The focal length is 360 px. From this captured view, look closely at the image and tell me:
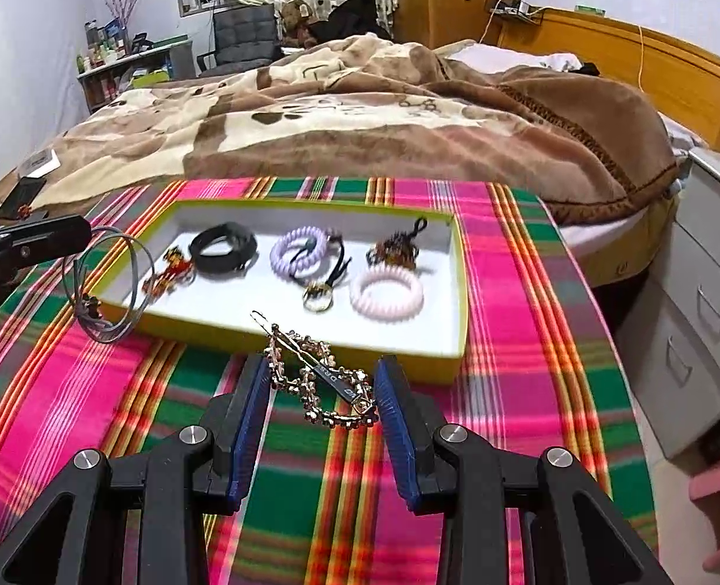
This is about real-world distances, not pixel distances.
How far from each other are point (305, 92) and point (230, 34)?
63.67 inches

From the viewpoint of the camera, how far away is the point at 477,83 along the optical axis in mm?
969

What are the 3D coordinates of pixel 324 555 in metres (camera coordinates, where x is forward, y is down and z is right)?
(0.145, 0.131, -0.013)

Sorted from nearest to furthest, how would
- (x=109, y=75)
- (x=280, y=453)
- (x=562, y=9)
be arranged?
(x=280, y=453) < (x=562, y=9) < (x=109, y=75)

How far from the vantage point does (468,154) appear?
0.61 metres

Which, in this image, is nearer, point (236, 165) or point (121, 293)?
point (121, 293)

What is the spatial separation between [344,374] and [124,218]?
1.300 ft

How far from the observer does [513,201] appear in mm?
382

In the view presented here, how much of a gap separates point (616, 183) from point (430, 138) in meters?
0.39

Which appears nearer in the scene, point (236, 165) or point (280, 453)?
point (280, 453)

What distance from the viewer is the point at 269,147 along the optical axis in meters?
0.64

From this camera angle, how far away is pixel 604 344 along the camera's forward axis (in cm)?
23.5

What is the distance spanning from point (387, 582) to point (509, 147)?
0.72m

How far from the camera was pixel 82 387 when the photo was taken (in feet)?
0.67

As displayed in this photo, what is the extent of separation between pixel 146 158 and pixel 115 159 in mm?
85

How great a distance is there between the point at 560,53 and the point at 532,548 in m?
1.68

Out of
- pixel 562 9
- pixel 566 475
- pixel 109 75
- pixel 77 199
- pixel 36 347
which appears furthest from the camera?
pixel 109 75

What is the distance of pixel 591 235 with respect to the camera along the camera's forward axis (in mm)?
539

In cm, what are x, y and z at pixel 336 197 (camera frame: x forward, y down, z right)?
(38.5, -10.3, -2.5)

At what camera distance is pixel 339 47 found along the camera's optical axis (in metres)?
1.19

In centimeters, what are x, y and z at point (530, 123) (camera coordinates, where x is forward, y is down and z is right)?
(72.1, -38.9, 41.4)

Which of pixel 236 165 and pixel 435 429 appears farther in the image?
pixel 236 165

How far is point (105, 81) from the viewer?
5.576 ft
